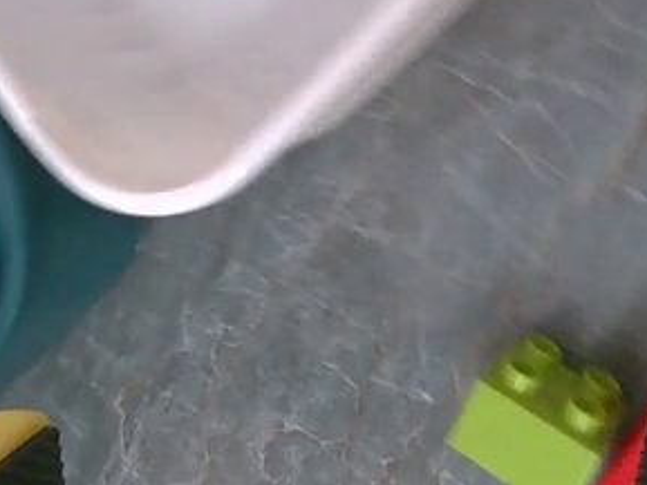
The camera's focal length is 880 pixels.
- deeper object, the spot at pixel column 151, row 461 vs the spot at pixel column 126, row 141: The spot at pixel column 151, row 461.
- more distant of the spot at pixel column 191, row 436 / the spot at pixel column 605, row 92: The spot at pixel column 191, row 436.
- depth of the spot at pixel column 139, row 448: 0.313 metres.
